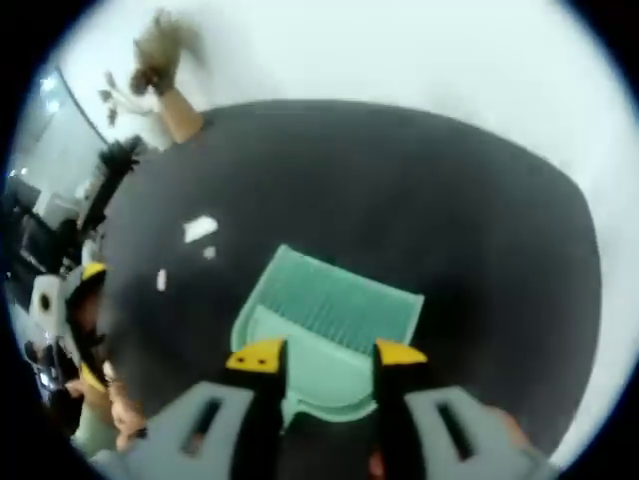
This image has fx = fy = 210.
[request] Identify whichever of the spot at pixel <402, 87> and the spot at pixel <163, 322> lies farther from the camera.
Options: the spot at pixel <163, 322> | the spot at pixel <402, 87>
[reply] the spot at pixel <402, 87>
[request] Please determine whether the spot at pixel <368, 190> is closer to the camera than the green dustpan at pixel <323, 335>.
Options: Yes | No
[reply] No
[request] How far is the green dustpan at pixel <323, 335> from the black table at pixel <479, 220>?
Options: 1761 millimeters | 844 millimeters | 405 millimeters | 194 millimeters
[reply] 194 millimeters
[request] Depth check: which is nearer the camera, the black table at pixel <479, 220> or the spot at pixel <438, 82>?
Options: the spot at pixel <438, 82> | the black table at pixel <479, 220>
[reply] the black table at pixel <479, 220>
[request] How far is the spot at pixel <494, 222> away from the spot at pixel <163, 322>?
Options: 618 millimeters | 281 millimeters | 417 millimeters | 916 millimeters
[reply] 417 millimeters
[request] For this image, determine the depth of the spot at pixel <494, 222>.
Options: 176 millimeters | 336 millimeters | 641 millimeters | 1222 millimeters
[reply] 176 millimeters
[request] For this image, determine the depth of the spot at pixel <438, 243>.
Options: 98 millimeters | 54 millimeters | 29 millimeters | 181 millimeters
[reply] 181 millimeters
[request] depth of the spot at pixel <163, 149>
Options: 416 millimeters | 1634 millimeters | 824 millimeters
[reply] 416 millimeters
